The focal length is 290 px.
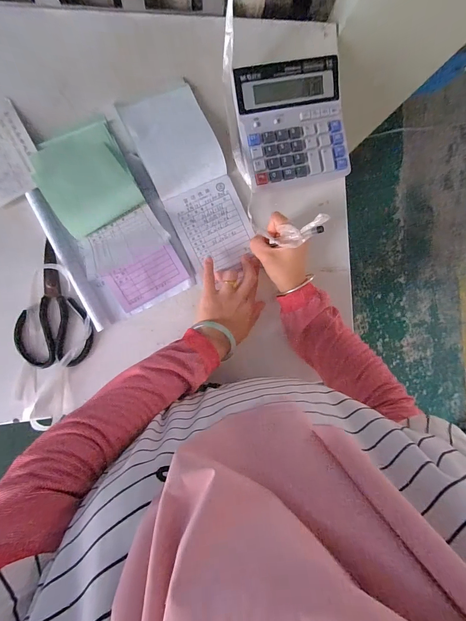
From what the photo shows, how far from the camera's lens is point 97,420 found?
0.292m

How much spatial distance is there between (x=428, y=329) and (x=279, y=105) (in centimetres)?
141.1

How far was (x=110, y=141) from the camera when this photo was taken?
40.2cm

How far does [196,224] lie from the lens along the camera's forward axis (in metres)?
0.427

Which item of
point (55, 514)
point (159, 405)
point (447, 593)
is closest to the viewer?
point (447, 593)

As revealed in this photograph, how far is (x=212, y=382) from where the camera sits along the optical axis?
44.8cm

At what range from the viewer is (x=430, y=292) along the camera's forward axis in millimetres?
1438

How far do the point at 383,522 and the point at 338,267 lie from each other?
0.384 m

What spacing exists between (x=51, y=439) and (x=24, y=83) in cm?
45.7

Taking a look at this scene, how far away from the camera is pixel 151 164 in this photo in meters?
0.406

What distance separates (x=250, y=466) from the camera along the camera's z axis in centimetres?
19.1

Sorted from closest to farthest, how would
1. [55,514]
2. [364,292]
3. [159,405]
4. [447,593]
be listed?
[447,593], [55,514], [159,405], [364,292]

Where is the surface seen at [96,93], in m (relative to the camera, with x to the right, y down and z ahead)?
(-0.191, -0.304, 0.406)

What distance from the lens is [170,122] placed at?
0.406 meters

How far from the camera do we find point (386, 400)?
364mm

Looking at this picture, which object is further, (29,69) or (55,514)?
(29,69)

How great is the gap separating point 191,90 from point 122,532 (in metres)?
0.501

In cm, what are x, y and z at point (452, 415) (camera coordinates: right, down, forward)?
(108.8, 52.3, 143.7)

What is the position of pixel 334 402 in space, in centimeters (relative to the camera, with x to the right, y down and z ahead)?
(10.6, 9.5, 30.1)

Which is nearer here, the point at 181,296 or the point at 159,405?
the point at 159,405

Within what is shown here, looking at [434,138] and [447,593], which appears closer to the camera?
[447,593]

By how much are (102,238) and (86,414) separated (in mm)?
234

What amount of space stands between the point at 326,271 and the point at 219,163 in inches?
9.11
